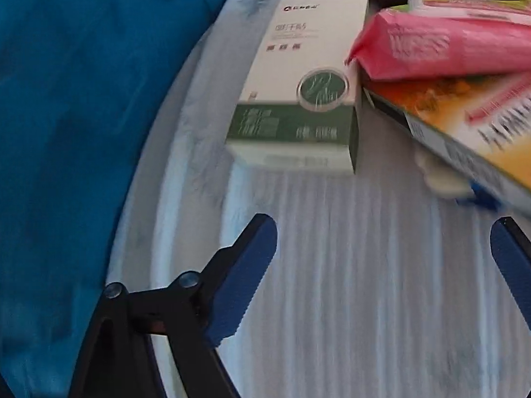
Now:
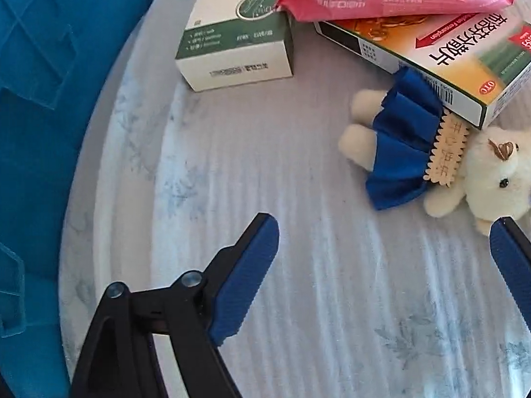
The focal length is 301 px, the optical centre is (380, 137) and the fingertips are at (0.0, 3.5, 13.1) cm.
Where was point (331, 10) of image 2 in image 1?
[409, 64]
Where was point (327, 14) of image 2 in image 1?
[404, 69]
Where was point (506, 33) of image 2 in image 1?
out of view
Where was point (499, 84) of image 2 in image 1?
out of view
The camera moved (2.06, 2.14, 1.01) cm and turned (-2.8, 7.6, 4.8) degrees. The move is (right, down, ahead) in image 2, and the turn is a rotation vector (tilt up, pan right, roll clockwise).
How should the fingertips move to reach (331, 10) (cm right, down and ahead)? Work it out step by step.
Match in image 1: (409, 64)
Lens distortion: too large to triangulate
Estimated depth ≈ 17.0 cm
Right of the camera ≈ -3.0 cm
Down from the camera ≈ -7.7 cm
From the fingertips = (right, down, depth) − fingertips = (-3.0, -7.7, 17.0) − (0.0, 3.5, 13.1) = (-3.0, -11.2, 3.9) cm
If I closed now, would that point be between the fingertips? no
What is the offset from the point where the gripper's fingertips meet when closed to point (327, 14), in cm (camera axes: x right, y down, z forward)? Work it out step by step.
Match in image 1: (404, 69)
Lens distortion: too large to triangulate
Estimated depth ≈ 17.1 cm
Right of the camera ≈ -3.2 cm
Down from the camera ≈ -7.5 cm
From the fingertips = (right, down, depth) − fingertips = (-3.2, -7.5, 17.1) − (0.0, 3.5, 13.1) = (-3.2, -11.0, 4.0) cm
If I closed now, would that point be between the fingertips? no
